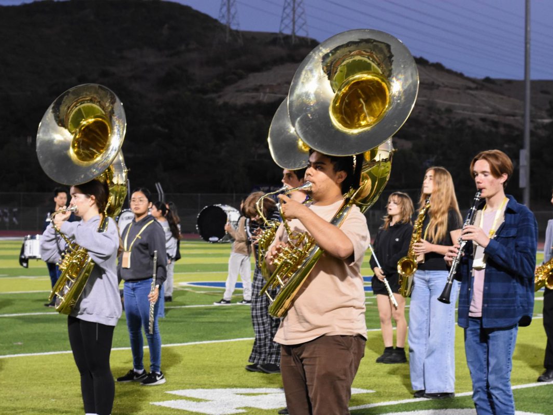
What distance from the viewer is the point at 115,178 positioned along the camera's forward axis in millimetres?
6876

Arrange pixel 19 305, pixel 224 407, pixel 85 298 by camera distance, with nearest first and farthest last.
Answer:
1. pixel 85 298
2. pixel 224 407
3. pixel 19 305

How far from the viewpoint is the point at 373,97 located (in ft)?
16.8

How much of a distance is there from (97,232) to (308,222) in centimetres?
240

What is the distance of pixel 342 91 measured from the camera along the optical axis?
517cm

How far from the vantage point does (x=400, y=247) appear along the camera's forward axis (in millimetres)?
10358

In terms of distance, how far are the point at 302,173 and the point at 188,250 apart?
2973 centimetres

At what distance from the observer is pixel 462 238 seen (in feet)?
19.0

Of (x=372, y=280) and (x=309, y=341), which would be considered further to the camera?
(x=372, y=280)

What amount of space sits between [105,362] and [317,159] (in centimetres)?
257

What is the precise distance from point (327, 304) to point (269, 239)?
633mm

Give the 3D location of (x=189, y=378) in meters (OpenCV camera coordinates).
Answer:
(-0.90, 1.77, 9.26)

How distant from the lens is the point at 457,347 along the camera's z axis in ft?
38.2

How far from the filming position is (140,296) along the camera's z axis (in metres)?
9.12

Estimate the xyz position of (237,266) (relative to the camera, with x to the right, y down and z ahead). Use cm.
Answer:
(-72, 108, 1635)

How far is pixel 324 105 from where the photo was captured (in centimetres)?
513

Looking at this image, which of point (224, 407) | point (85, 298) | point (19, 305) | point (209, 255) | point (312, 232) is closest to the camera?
point (312, 232)

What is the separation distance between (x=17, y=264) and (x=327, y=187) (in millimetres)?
24461

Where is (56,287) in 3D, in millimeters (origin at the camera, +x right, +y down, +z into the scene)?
(-1599, 577, 6472)

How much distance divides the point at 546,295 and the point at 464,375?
1280mm

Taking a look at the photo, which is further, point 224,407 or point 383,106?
point 224,407

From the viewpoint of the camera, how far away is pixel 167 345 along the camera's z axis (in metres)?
11.6

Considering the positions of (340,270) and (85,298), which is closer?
(340,270)
